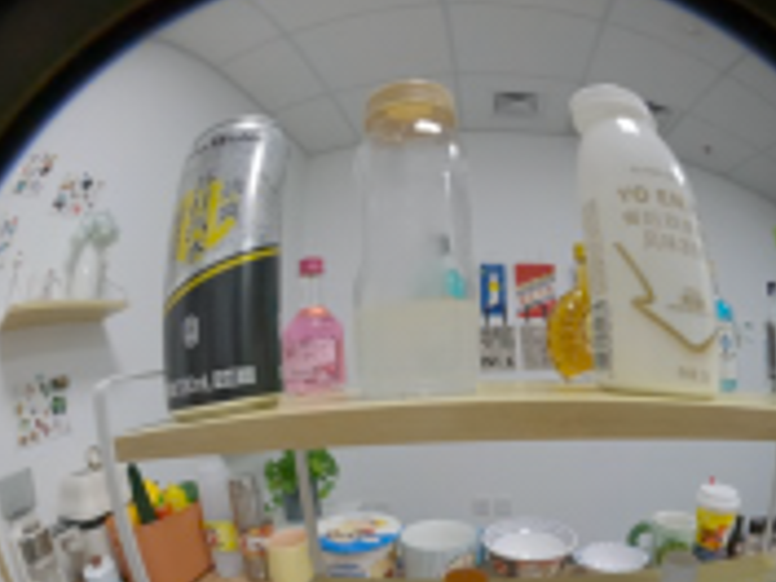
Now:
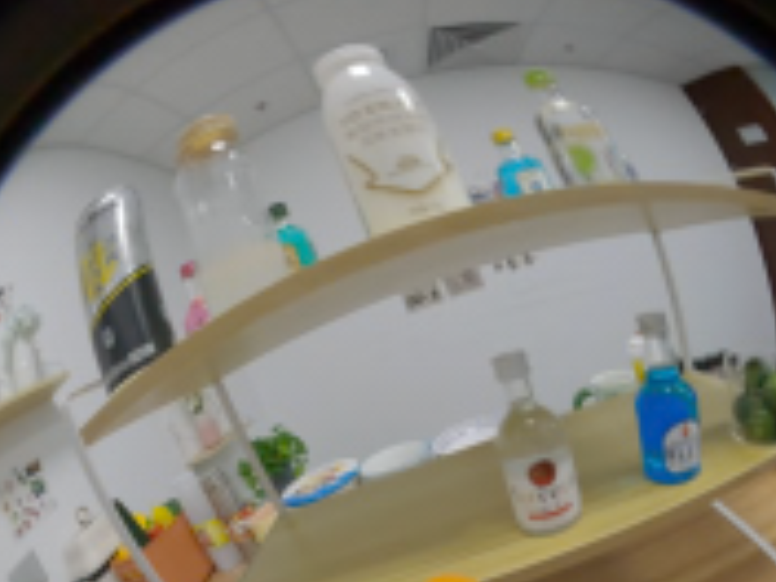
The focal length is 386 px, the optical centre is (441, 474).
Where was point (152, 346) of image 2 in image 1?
[250, 373]
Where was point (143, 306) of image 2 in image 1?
[251, 305]
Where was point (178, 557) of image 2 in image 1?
[179, 547]
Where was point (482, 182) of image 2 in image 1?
hidden
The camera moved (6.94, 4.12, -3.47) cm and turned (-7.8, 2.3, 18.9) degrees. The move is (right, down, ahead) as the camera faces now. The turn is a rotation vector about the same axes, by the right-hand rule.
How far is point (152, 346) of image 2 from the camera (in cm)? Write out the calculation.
Match in image 1: (250, 373)
Lens distortion: too large to triangulate
Depth ≈ 15.6 cm
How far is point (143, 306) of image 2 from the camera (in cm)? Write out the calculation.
Match in image 1: (251, 305)
Lens distortion: too large to triangulate
Depth ≈ 14.8 cm
